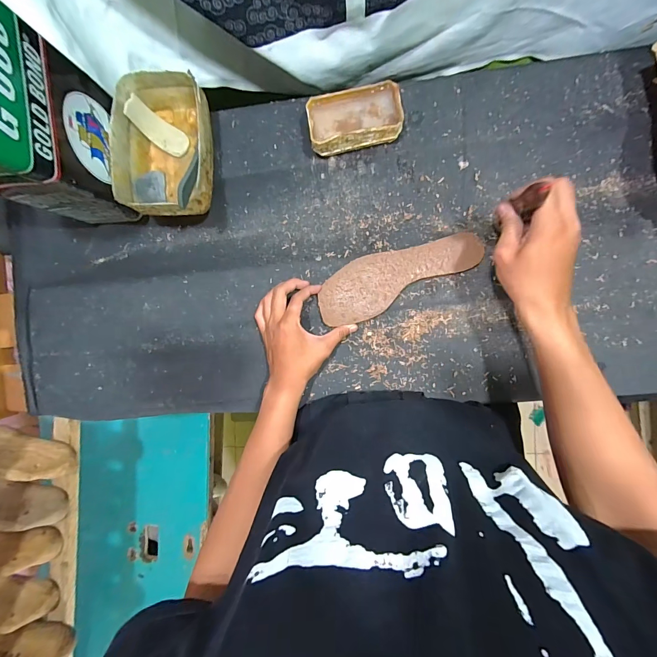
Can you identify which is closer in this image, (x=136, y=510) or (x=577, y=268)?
(x=577, y=268)

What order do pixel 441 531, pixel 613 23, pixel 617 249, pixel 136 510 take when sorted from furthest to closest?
pixel 136 510 > pixel 613 23 > pixel 617 249 > pixel 441 531

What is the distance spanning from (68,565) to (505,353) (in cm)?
79.7

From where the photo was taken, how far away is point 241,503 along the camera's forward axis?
0.382 m

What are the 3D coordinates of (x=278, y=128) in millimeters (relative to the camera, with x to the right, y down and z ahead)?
(-74, -295, 491)

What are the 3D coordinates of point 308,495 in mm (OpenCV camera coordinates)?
(-17, 142, 283)

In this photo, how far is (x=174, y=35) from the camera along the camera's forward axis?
58.8 centimetres

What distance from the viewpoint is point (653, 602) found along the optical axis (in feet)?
0.609

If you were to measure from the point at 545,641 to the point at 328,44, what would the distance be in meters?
0.753

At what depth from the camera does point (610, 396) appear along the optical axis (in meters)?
0.331

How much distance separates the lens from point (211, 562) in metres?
0.349

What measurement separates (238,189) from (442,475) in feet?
1.559

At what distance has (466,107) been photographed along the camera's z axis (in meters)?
0.465

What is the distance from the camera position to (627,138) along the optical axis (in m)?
0.461

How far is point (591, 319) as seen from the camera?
0.462m

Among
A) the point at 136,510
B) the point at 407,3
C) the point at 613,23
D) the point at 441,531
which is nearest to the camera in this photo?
the point at 441,531

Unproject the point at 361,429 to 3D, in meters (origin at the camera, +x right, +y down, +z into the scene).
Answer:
(0.035, 0.108, 0.355)

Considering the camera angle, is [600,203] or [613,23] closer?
[600,203]

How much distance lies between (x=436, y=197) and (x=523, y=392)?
305mm

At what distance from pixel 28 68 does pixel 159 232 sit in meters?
0.237

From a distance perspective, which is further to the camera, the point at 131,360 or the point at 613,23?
the point at 613,23

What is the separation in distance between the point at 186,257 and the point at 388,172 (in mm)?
344

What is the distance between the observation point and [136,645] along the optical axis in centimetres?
25.6
